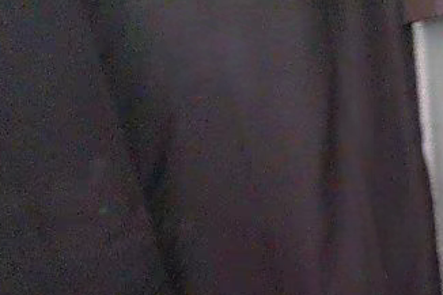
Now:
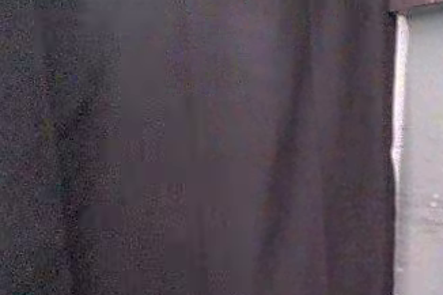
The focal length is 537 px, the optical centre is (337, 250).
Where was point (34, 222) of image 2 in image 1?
[139, 263]
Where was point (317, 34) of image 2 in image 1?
[341, 58]
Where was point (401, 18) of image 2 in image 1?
[416, 26]
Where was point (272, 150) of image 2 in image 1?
[317, 166]
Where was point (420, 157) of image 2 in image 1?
out of view
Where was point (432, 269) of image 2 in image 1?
out of view
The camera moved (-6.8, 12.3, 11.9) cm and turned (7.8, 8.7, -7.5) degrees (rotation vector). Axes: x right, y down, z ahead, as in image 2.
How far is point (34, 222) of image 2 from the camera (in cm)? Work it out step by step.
In image 1: (139, 263)
Lens distortion: small
Corrected for the turn = (139, 263) rotated by (-7.8, -8.7, 7.5) degrees = (33, 306)
Shift in y = 306 - 222 = 84 px
Pixels from centre = 306 - 250 = 56 px
Depth = (focal length * move down - pixels from centre * move ahead) / shift = (537 * 12.3 - 56 * 11.9) / 84 = (6605.1 - 666.4) / 84 = 5938.7 / 84 = 70.7 cm
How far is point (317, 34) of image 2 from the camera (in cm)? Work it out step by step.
In image 1: (341, 58)
Lens distortion: small
Corrected for the turn = (341, 58) rotated by (-7.8, -8.7, 7.5) degrees = (280, 133)
Shift in y = 133 - 34 = 99 px
Pixels from centre = 133 - 250 = -117 px
Depth = (focal length * move down - pixels from centre * move ahead) / shift = (537 * 12.3 - (-117) * 11.9) / 99 = (6605.1 - (-1392.3)) / 99 = 7997.4 / 99 = 80.8 cm
